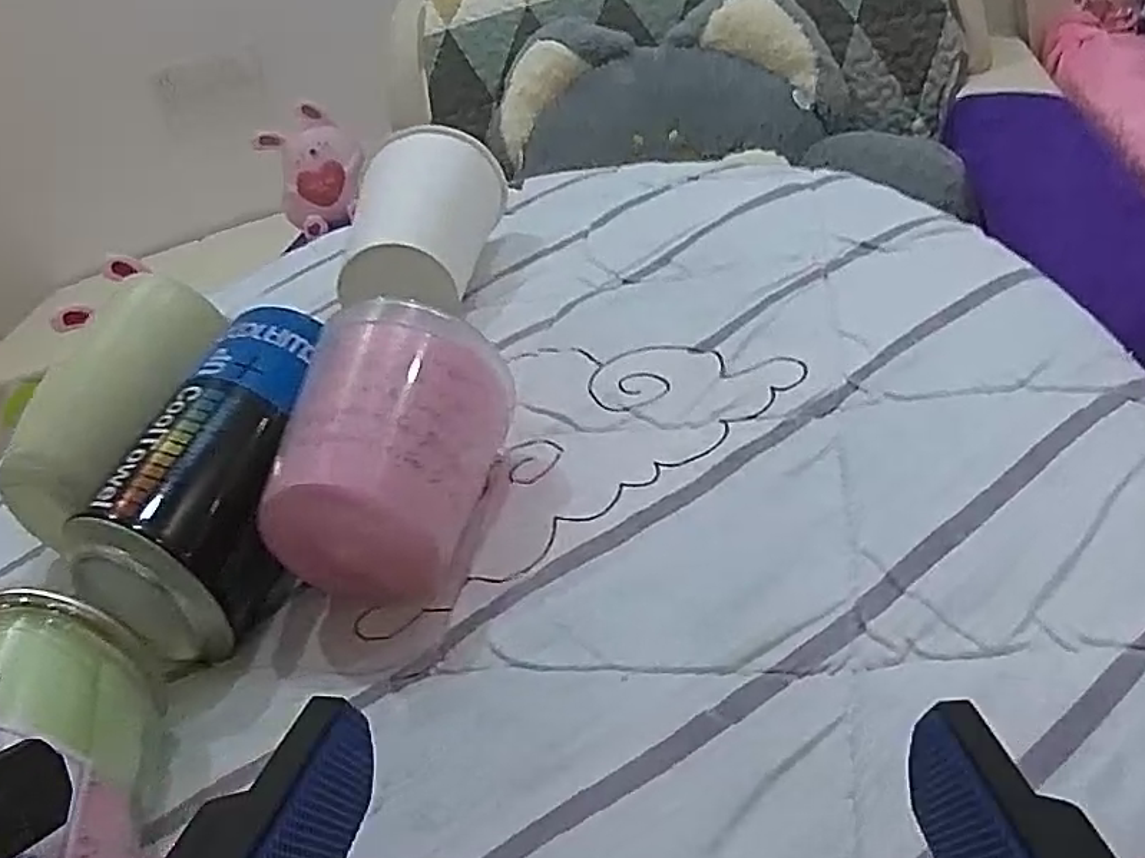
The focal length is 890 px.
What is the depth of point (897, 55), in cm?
87.4
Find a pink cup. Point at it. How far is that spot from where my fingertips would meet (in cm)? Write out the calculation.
Where the fingertips would meet: pixel (644, 730), depth ≈ 12.9 cm
Pink cup: pixel (401, 418), depth ≈ 22.6 cm
Forward = object depth − fingertip depth = 22.6 − 12.9 = 9.7 cm
Right of the fingertips ≈ -6.3 cm
Down from the fingertips ≈ -5.4 cm
Straight-line distance = √(forward² + right² + down²) = √(9.7² + (-6.3)² + (-5.4)²) = 12.8 cm
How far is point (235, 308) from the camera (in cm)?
45.2
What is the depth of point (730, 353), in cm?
29.6
